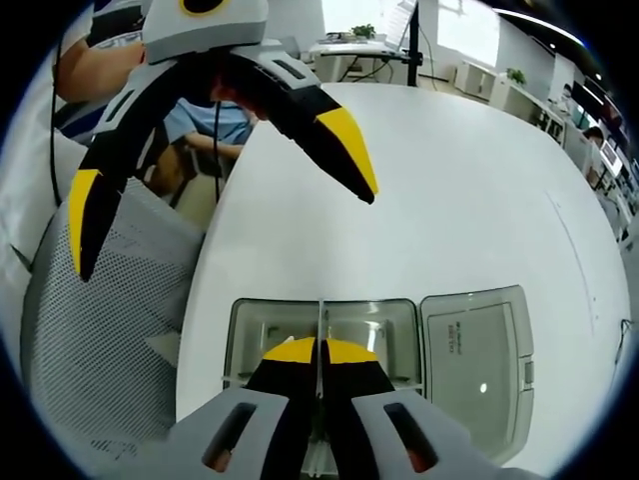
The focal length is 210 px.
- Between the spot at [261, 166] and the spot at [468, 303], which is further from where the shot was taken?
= spot at [261, 166]
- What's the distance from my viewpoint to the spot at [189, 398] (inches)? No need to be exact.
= 5
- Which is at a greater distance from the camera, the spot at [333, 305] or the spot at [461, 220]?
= spot at [461, 220]
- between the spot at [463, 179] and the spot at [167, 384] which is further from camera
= spot at [463, 179]
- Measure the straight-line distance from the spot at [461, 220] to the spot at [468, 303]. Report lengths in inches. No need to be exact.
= 5
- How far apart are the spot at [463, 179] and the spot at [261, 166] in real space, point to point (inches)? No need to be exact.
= 11
